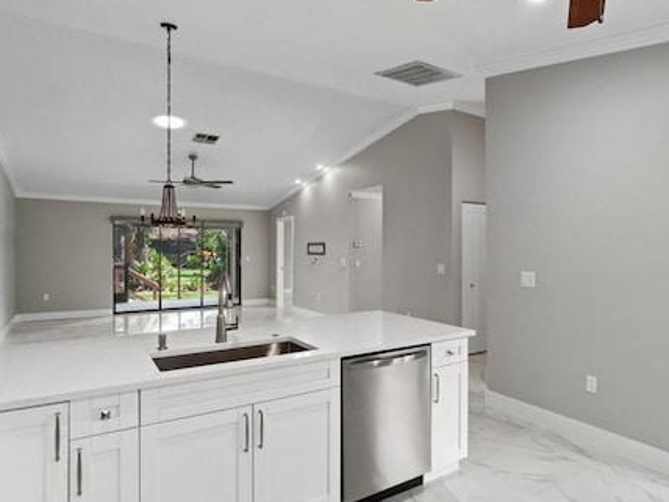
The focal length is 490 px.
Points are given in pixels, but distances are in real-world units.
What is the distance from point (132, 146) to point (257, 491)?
6.04 metres

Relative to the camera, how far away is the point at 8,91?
527cm

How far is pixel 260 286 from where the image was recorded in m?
11.6

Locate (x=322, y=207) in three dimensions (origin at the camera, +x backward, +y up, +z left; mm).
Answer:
(-8638, 782, 179)

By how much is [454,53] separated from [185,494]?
348cm

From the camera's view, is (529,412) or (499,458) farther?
(529,412)

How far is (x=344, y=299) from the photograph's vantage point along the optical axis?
801 cm

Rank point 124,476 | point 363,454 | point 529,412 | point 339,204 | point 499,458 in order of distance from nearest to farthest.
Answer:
point 124,476 → point 363,454 → point 499,458 → point 529,412 → point 339,204

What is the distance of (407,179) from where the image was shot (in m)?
6.17

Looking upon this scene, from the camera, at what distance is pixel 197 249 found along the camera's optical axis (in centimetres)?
1103

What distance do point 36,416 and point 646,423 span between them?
128 inches

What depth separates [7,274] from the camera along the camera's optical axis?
26.4 ft

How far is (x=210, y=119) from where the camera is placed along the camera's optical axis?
6168mm

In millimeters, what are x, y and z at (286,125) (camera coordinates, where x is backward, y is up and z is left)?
(-6537, 1678, 615)

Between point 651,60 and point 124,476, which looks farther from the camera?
point 651,60

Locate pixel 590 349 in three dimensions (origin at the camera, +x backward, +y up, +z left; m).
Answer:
(-3.23, -0.69, -1.78)

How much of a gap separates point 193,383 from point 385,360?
3.10 feet

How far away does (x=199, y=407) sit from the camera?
2050 millimetres

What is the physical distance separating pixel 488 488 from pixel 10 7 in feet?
14.3

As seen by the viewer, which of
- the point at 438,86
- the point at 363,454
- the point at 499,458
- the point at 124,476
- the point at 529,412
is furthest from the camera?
the point at 438,86

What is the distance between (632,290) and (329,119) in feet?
14.5

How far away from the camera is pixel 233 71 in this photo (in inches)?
196
